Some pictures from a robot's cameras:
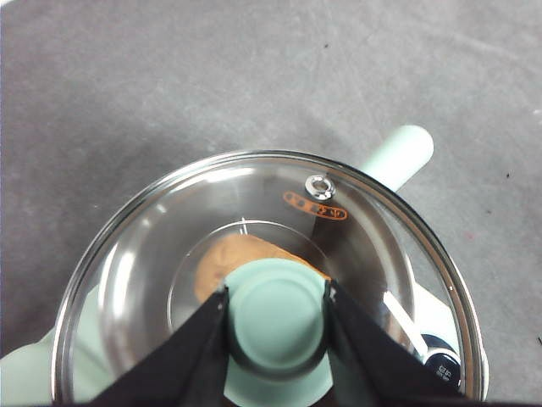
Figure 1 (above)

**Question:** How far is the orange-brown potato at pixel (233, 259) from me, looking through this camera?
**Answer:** Roughly 0.182m.

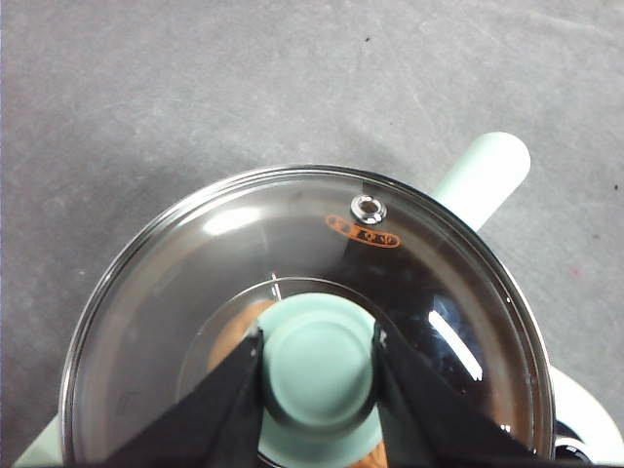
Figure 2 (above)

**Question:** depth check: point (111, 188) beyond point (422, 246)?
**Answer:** Yes.

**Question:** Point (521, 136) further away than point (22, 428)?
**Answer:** Yes.

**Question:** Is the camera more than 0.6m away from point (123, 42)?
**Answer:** No.

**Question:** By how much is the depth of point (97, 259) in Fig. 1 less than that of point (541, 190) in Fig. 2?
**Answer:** 0.198m.

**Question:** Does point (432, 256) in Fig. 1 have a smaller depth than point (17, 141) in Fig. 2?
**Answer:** Yes.

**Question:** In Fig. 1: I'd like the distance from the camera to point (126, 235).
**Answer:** Roughly 0.161m.

